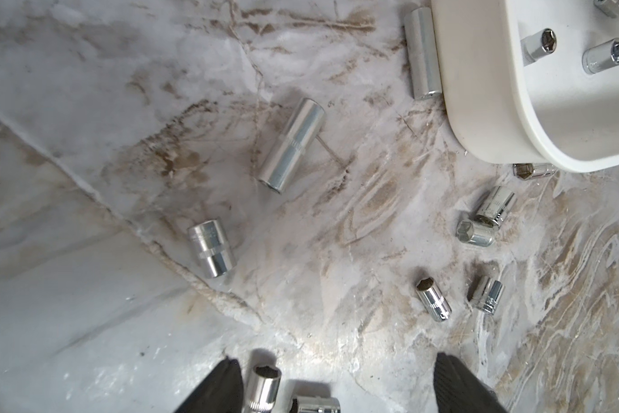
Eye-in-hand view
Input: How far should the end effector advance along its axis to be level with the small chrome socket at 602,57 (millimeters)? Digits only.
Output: 199
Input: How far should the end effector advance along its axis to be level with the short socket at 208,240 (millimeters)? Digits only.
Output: 56
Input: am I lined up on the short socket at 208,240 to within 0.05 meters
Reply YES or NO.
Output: NO
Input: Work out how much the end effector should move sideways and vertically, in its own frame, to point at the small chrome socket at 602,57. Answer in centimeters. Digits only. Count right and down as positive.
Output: [+20.8, -7.6]
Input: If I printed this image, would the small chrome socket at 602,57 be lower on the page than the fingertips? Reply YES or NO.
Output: NO
